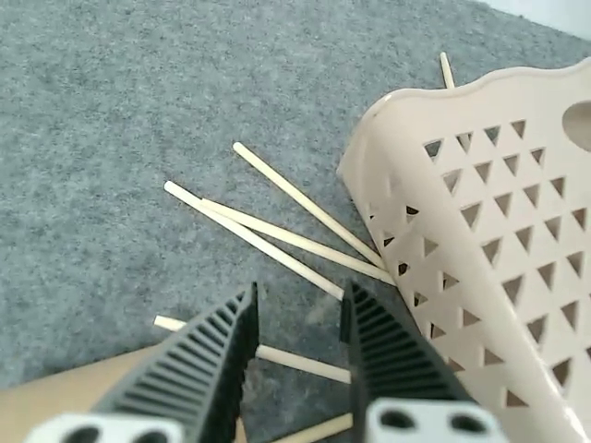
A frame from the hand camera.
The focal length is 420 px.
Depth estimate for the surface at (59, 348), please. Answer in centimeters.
roughly 18 centimeters
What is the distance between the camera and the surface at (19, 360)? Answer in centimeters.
roughly 18 centimeters
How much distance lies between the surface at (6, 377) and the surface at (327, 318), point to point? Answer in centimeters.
roughly 14 centimeters
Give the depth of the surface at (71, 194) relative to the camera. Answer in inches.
roughly 8 inches
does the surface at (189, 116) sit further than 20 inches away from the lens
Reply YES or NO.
NO
